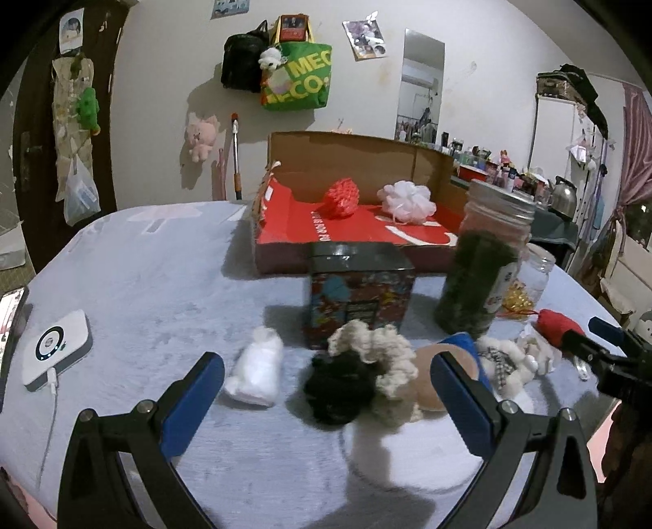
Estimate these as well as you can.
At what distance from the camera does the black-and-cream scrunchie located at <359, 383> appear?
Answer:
About 119 millimeters.
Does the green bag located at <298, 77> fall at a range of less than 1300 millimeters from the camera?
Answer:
Yes.
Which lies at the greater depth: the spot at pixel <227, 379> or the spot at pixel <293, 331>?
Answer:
The spot at pixel <293, 331>.
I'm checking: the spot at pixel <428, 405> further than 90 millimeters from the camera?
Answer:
Yes.
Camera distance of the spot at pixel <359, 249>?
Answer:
About 166 millimeters.
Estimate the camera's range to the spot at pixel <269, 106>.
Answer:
About 951 millimeters.
